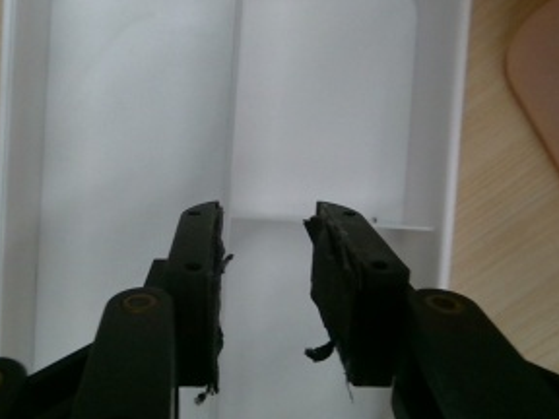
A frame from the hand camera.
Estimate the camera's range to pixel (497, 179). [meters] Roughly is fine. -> 0.19
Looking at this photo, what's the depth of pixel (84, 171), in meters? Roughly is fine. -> 0.16
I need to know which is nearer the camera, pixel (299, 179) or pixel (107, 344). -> pixel (107, 344)
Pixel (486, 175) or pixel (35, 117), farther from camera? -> pixel (486, 175)
